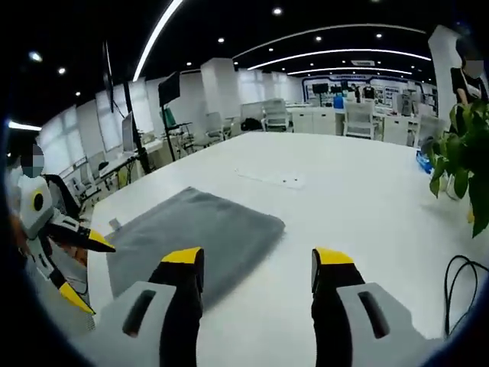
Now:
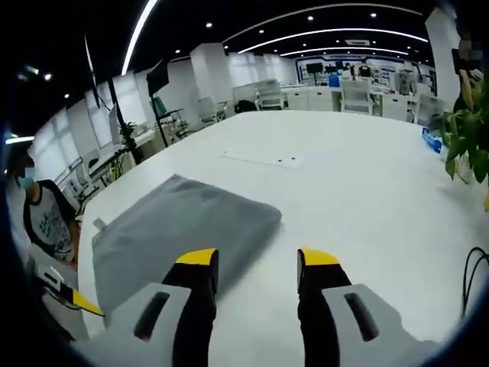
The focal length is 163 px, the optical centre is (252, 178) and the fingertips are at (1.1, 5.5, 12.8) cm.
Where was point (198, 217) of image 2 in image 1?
[213, 225]
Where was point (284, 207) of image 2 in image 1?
[287, 220]
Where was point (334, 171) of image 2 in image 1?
[330, 191]
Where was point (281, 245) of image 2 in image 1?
[284, 251]
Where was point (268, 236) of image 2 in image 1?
[272, 243]
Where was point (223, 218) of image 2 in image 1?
[236, 226]
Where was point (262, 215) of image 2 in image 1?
[268, 225]
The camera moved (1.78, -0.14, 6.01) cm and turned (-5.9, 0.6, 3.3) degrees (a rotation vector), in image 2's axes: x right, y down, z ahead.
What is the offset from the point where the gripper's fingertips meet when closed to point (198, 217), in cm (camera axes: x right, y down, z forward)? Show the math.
Same point in image 1: (213, 225)
Lens distortion: too large to triangulate
Depth ≈ 27.5 cm
Right of the camera ≈ -9.8 cm
Down from the camera ≈ 6.9 cm
Offset = (right, down, depth) − fingertips = (-9.8, 6.9, 27.5) − (1.1, 5.5, 12.8) = (-10.9, 1.4, 14.7) cm
If I closed now, would that point be between the fingertips? no
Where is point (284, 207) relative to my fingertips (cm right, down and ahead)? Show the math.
Same point in image 1: (287, 220)
Lens distortion: small
Without the rotation = (287, 220) rotated by (5.9, -0.6, -3.3) degrees = (286, 200)
Shift in y = 200 − 207 = -7 px, too small to triangulate
Depth ≈ 25.4 cm
Right of the camera = (x − centre x) × depth / focal length = (284 − 252) × 25.4 / 163 = 5.0 cm
Down from the camera = (y − centre y) × depth / focal length = (207 − 178) × 25.4 / 163 = 4.5 cm
Offset = (right, down, depth) − fingertips = (5.0, 4.5, 25.4) − (1.1, 5.5, 12.8) = (3.9, -1.0, 12.6) cm
If I closed now, would that point be between the fingertips? no
